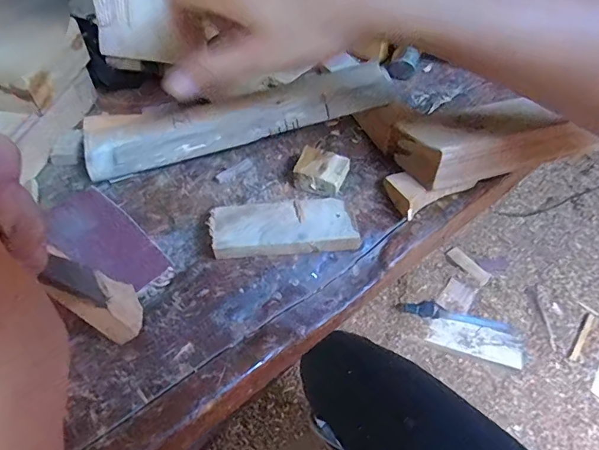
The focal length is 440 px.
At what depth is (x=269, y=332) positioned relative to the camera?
0.281 metres

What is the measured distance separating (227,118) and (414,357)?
103.1 cm

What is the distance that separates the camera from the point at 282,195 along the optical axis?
1.154ft

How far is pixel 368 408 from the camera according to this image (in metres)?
0.573

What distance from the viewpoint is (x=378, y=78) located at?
1.174 ft

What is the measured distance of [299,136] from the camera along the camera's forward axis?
400mm

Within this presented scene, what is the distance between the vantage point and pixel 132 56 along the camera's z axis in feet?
1.309

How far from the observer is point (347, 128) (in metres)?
0.403

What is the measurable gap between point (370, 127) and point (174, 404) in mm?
270

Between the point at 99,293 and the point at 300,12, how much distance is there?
0.621 feet

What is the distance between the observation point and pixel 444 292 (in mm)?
1302

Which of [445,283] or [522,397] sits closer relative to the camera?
[522,397]

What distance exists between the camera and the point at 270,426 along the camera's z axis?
1095mm

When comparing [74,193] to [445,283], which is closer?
[74,193]

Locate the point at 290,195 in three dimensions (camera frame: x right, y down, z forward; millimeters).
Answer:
(-7, -24, 352)

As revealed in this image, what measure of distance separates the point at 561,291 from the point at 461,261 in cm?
31.7

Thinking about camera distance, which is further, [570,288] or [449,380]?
[570,288]

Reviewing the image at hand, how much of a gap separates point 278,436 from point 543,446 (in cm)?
66.4

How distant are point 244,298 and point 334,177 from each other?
4.47 inches

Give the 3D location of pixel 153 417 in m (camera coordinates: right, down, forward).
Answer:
(-0.080, 0.106, 0.245)

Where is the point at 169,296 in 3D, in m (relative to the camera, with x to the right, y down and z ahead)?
(-0.086, 0.047, 0.294)

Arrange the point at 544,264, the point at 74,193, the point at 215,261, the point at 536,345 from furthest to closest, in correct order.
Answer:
the point at 544,264
the point at 536,345
the point at 74,193
the point at 215,261

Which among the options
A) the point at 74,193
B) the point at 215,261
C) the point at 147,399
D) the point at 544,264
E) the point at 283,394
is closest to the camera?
the point at 147,399
